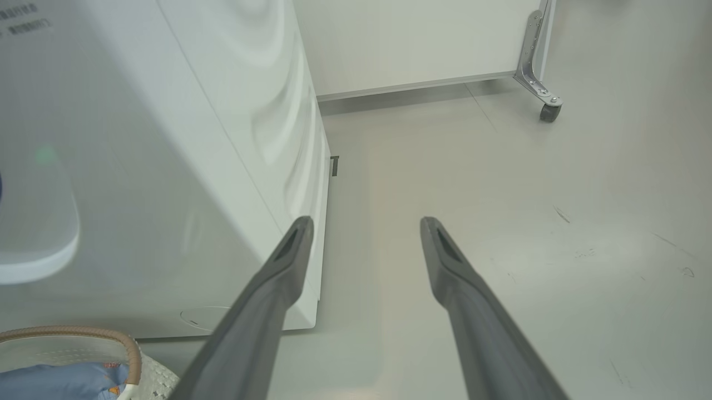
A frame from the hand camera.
- Camera-wise, the spot at pixel (159, 54) or the spot at pixel (523, 174), which is closer?
= spot at pixel (159, 54)
- Based on this photo, what's the distance between the spot at pixel (159, 54) and the washing machine at (167, 166), in cm? Digits only.
= 6
- Need depth of the washing machine at (167, 166) from the camera. (Unit: cm) Digits only.
= 16
- Camera-to-spot at pixel (403, 176) range, in cm? Digits only.
= 65
- Calculate the distance from the spot at pixel (219, 149) to the spot at pixel (403, 176). (Unit: cm) Digits only.
= 50
